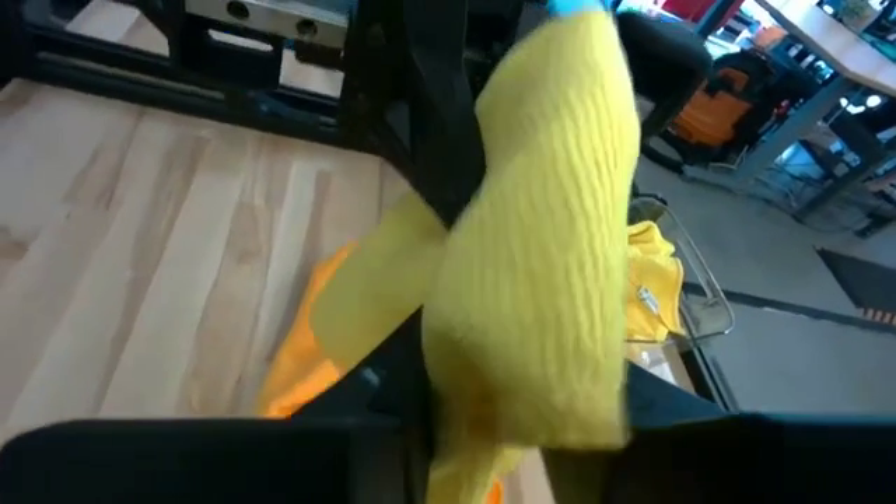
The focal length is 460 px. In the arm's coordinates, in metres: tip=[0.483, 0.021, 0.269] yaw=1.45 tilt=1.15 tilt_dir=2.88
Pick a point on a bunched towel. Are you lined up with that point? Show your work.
Bunched towel: at (545, 252)
Spot straight below the gripper: (489, 326)
Offset right in the picture ≈ -0.006 m (as if seen from straight overhead; perspective puts the point's pixel right of the landing spot)
Offset up in the picture ≈ -0.014 m (as if seen from straight overhead; perspective puts the point's pixel above the landing spot)
Picture right, in the arm's axes = (cos(yaw), sin(yaw)) = (cos(1.45), sin(1.45)) = (0.121, 0.993)
Picture up, in the arm's axes = (-sin(yaw), cos(yaw)) = (-0.993, 0.121)
Move = offset right × picture right + offset up × picture up = -0.006 × (0.121, 0.993) + (-0.014) × (-0.993, 0.121) = (0.013, -0.008) m
Goal = tip + move = (0.483, 0.021) + (0.013, -0.008) = (0.496, 0.013) m
Length of the move = √(0.013² + (-0.008)²) = 0.015 m
Lined up (within 0.02 m)? 0.015 < 0.02, so yes
